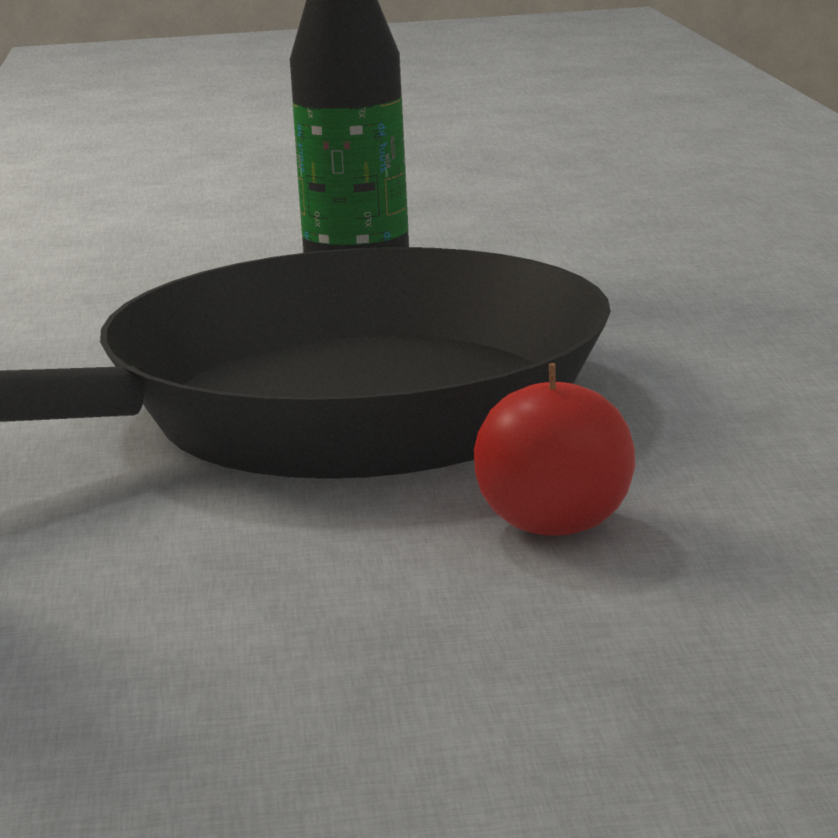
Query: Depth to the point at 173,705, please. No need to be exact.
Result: Approx. 0.62 metres
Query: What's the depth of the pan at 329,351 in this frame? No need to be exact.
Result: Approx. 0.96 metres
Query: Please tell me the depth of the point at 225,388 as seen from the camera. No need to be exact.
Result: Approx. 0.91 metres
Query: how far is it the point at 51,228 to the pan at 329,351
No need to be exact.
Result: Approx. 0.37 metres
